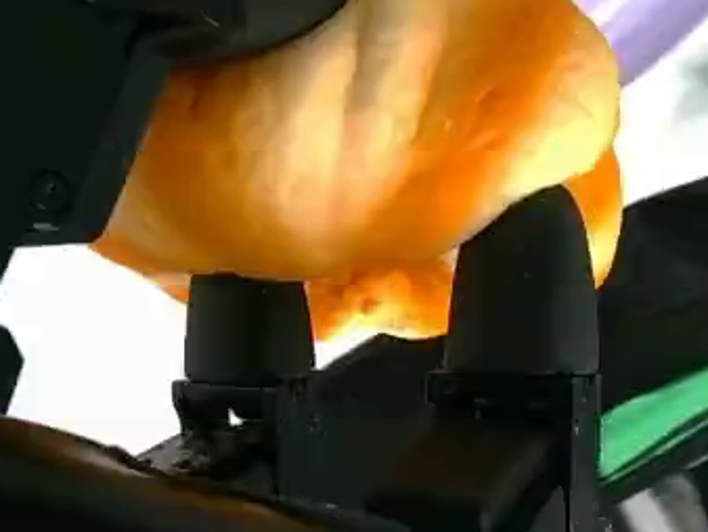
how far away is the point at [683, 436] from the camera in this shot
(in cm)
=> Around 116.5 centimetres.
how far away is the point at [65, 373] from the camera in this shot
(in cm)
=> Around 36.4 centimetres.
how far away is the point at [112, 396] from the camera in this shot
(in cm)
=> Around 40.4 centimetres.
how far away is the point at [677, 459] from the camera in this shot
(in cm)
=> Around 122.1 centimetres.
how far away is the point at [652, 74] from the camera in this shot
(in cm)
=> Around 38.5 centimetres.
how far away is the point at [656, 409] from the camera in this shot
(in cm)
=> Around 83.8 centimetres.
